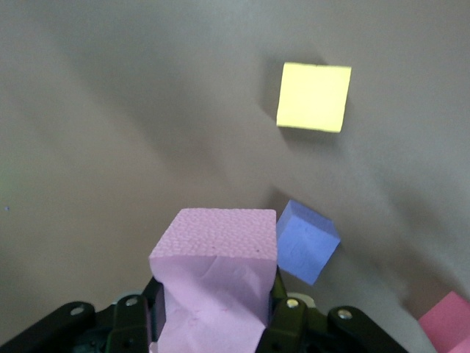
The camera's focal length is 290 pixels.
1. If the arm carries something sideways from the pink block at <446, 323> to the yellow block at <313, 90>, which direction does it move across the picture, left or right?
Left.
2. When adding a border on one side to centre the pink block at <446, 323>, which side gets the border, right or left?
Right.
3. With y measured upward from the image's bottom edge, is the y of the pink block at <446, 323> greater than the y of the sky-blue block at <307, 235>?
No.
4. Ranking the objects by how close they appear to the image's bottom edge, closest first, does the pink block at <446, 323> rank above the sky-blue block at <307, 235>?
Yes.
5. Suppose a camera move to centre the yellow block at <313, 90> is too small. Which side of centre will the yellow block at <313, 90> still be on, right or left?
Right.
